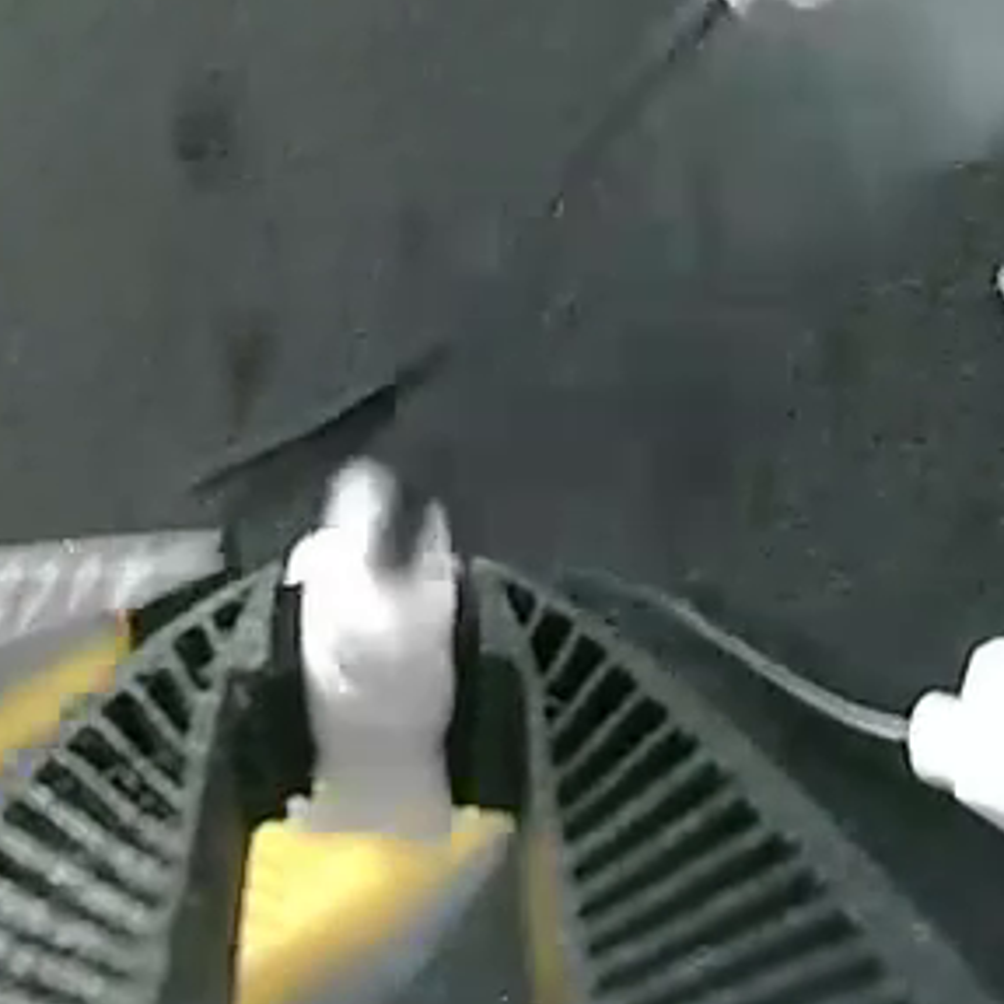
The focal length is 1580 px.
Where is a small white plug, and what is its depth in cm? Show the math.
Pixel: (379, 711)
Edge pixels: (299, 644), (453, 651)
Span in pixels = √((453 - 299)² + (651 - 644)²) = 154 px
Actual span ≈ 1.2 cm
Distance from the camera = focal length × actual span / span in pixels = 1580 × 1.2 / 154 = 12.3 cm
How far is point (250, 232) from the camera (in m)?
0.333
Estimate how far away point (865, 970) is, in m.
0.090
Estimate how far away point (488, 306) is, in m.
0.286
